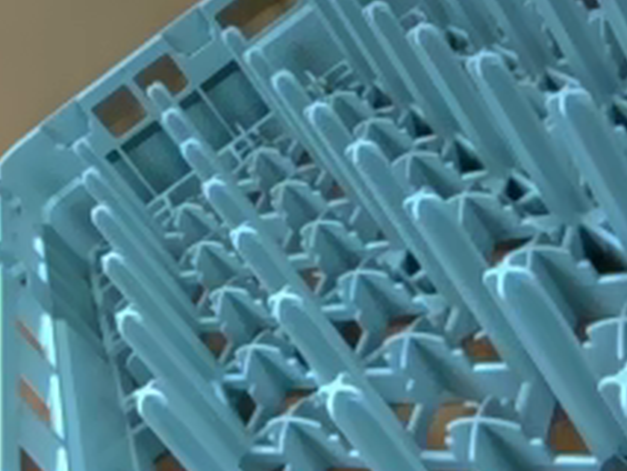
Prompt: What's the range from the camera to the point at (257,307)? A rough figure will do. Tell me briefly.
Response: Close to 0.44 meters.

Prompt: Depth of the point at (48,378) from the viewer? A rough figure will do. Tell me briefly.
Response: 0.39 meters.

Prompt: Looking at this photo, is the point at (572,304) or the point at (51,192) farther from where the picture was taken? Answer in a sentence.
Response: The point at (51,192) is further.

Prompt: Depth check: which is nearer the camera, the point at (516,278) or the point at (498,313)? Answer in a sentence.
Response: Pretty sure it's the point at (516,278).

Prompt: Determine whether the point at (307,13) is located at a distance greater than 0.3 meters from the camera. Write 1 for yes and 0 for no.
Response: 1

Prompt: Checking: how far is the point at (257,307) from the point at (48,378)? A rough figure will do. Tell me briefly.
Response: Roughly 0.10 meters in a straight line.

